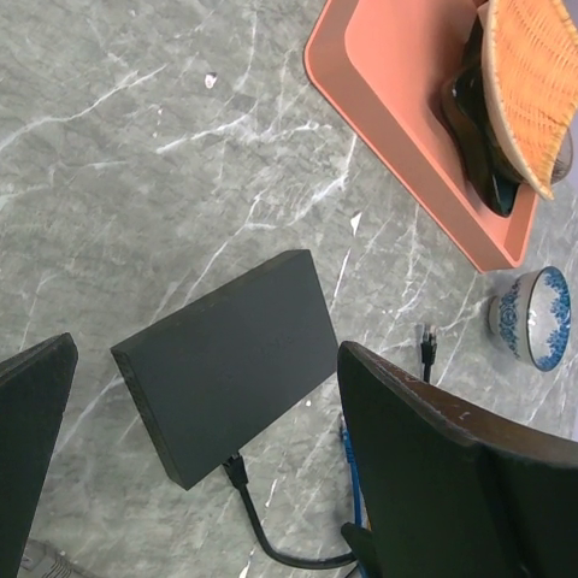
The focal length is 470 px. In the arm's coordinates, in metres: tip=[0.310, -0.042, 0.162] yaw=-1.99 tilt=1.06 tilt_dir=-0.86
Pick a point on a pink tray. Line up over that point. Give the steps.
Pink tray: pixel (381, 57)
Going straight down, the gripper lands at: (56, 326)
Offset right in the picture ≈ 0.262 m
Offset up in the picture ≈ 0.231 m
Picture right, in the arm's axes = (cos(yaw), sin(yaw)) = (cos(-1.99), sin(-1.99)) = (-0.407, -0.913)
Picture up, in the arm's axes = (-sin(yaw), cos(yaw)) = (0.913, -0.407)
Move = offset right × picture right + offset up × picture up = 0.262 × (-0.407, -0.913) + 0.231 × (0.913, -0.407) = (0.104, -0.333) m
Goal = tip + move = (0.310, -0.042) + (0.104, -0.333) = (0.414, -0.375) m
Length of the move = √(0.104² + (-0.333)²) = 0.349 m
Lined up before the move (within 0.02 m)? 0.349 ≥ 0.02, so no
